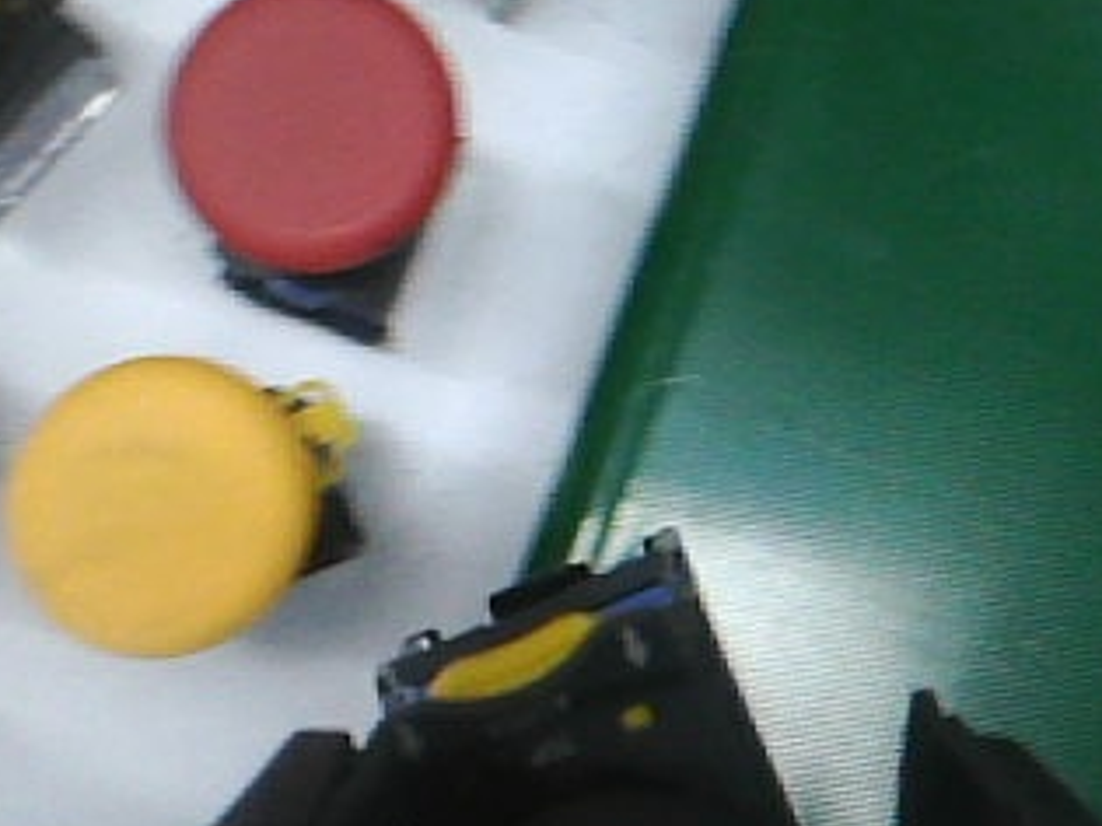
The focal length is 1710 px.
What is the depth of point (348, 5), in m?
0.223
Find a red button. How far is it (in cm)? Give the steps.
Position in the image: (313, 96)
Endpoints: (235, 5), (396, 247)
Span in the image = sqrt((396 - 235)^2 + (247 - 5)^2) = 291 px
Physical span: about 3.7 cm
Depth = focal length * physical span / span in the image = 1710 * 3.7 / 291 = 21.7 cm
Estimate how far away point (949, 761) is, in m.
0.120
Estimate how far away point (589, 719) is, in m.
0.130
